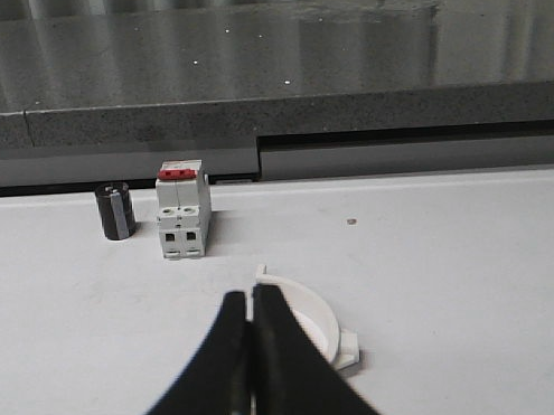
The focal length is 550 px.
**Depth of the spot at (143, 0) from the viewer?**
The depth is 107 cm.

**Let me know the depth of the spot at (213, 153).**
Close to 58 cm.

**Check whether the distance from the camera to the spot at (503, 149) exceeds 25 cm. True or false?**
true

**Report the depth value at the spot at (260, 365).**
I'd say 9 cm.

